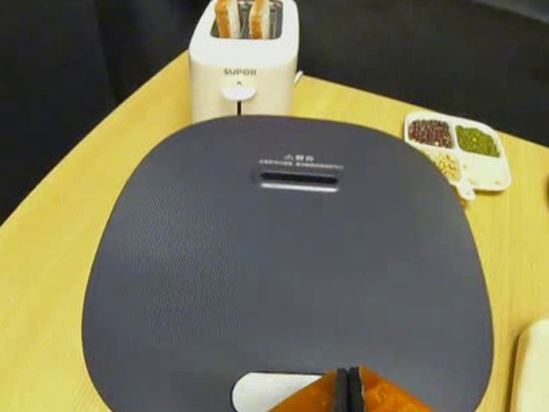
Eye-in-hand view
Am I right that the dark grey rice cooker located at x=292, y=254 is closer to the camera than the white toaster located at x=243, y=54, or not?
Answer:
yes
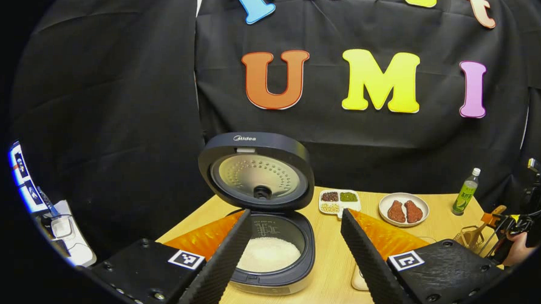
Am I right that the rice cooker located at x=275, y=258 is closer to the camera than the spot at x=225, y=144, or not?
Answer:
no
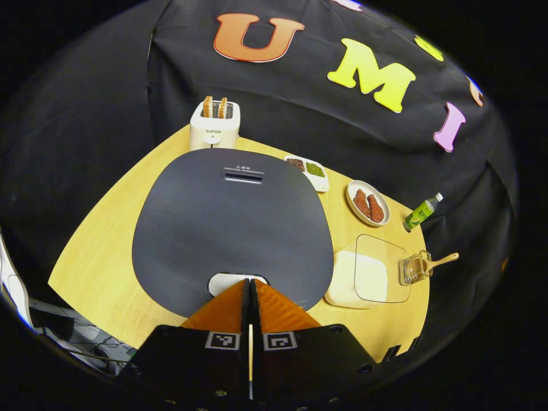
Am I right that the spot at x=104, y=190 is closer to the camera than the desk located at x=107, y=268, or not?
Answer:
no
